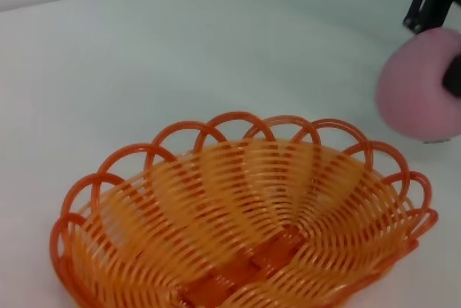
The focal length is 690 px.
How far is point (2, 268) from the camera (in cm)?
27.9
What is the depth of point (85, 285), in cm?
23.9
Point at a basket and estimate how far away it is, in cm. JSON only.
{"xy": [244, 238], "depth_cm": 31.1}
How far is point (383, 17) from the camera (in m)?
0.668
